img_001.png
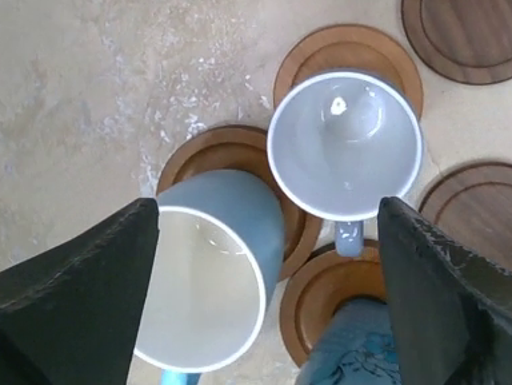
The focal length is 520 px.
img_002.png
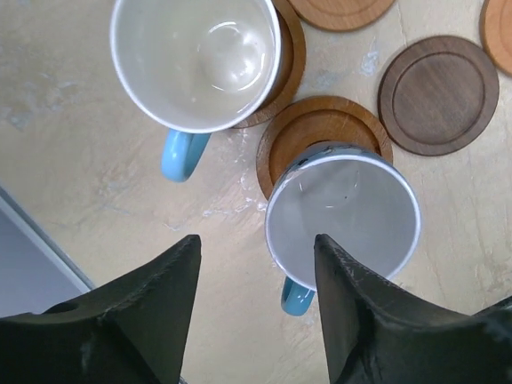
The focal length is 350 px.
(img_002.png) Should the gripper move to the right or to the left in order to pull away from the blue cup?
left
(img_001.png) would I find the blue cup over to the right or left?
right
